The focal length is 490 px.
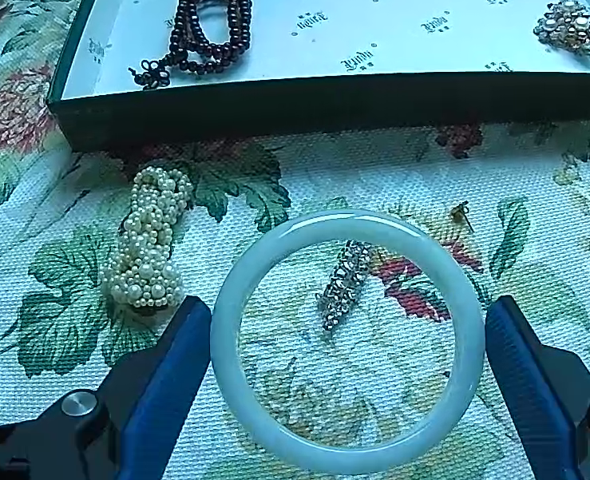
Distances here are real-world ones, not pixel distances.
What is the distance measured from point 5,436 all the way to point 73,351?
103mm

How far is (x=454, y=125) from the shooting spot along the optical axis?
0.732 ft

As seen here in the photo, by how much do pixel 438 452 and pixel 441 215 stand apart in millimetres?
97

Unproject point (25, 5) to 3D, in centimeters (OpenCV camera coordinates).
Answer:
(-20.0, -15.9, 28.6)

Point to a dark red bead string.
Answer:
(208, 26)

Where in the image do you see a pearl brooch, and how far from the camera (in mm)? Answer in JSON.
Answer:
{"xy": [568, 26], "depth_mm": 241}

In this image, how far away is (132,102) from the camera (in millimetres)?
192

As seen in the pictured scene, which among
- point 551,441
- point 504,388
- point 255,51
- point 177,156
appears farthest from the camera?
point 255,51

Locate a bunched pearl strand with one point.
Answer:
(150,240)

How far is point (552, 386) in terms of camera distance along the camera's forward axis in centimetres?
7.9

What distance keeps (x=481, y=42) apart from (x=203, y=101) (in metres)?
0.165

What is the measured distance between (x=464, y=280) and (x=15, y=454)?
0.367ft

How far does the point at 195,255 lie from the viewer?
194 mm

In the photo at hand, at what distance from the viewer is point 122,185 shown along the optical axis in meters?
0.210

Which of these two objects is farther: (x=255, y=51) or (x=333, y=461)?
(x=255, y=51)

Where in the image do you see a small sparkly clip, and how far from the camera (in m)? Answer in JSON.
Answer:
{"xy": [345, 283], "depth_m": 0.178}

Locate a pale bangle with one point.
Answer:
(348, 343)

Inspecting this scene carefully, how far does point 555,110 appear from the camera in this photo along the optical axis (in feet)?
0.708

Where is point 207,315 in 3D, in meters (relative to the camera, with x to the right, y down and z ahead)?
(-0.022, 0.019, 0.121)

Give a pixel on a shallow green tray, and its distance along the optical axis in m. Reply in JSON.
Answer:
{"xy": [352, 115], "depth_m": 0.212}

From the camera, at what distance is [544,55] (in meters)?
0.247

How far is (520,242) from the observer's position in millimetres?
192

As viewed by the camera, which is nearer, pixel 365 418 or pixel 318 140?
pixel 365 418
